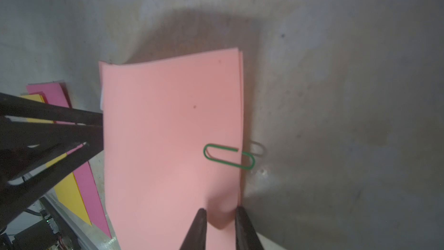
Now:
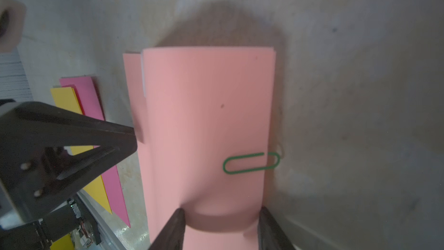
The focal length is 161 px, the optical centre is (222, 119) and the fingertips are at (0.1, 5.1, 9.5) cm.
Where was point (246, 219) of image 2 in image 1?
[223, 216]
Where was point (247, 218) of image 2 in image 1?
[224, 215]
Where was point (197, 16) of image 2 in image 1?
[160, 22]
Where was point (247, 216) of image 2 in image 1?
[224, 212]
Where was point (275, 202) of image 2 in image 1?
[249, 202]
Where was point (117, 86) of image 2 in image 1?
[87, 93]
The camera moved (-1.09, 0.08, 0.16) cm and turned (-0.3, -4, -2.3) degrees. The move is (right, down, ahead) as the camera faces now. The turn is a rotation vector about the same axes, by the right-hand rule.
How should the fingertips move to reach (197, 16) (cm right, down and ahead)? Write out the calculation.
In image 1: (160, 22)
Lens distortion: small
Corrected for the turn = (160, 22) rotated by (0.3, 4, 2.3) degrees = (176, 21)
Shift in x = 176 - 197 = -21 px
Pixels from centre = 176 - 222 = -46 px
Depth = (focal length * move right - pixels from centre * move ahead) / shift = (161 * (-1.09) - (-46) * 0.16) / (-21) = (-175.49 - (-7.36)) / (-21) = -168.13 / (-21) = 8.0 cm
Right of the camera ~ -1.2 cm
Down from the camera ~ -4.8 cm
From the fingertips = (right, down, depth) - fingertips = (-1.2, -4.8, 8.0) - (0.1, 5.1, 9.5) = (-1.3, -9.9, -1.5) cm
Between the fingers? no
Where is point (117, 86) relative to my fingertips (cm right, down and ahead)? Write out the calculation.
In image 1: (87, 93)
Lens distortion: small
Corrected for the turn = (87, 93) rotated by (0.3, 4, 2.3) degrees = (106, 89)
Shift in x = 106 - 117 = -11 px
Pixels from centre = 106 - 222 = -116 px
Depth = (focal length * move right - pixels from centre * move ahead) / shift = (161 * (-1.09) - (-116) * 0.16) / (-11) = (-175.49 - (-18.56)) / (-11) = -156.93 / (-11) = 14.3 cm
Right of the camera ~ -9.4 cm
Down from the camera ~ -2.7 cm
From the fingertips = (right, down, depth) - fingertips = (-9.4, -2.7, 14.3) - (0.1, 5.1, 9.5) = (-9.5, -7.8, 4.8) cm
Between the fingers? no
